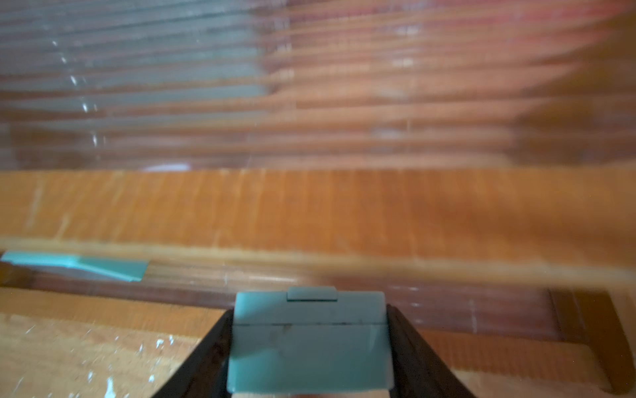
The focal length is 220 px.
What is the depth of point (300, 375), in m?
0.078
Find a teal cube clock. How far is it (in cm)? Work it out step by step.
Position in the image: (310, 336)
Edges: (232, 340), (389, 340)
Apparent size = 389 - 232 = 157 px
True size ~ 5.8 cm
Depth = focal length * true size / apparent size = 220 * 5.8 / 157 = 8.1 cm
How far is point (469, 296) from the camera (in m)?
0.172
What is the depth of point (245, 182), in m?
0.050
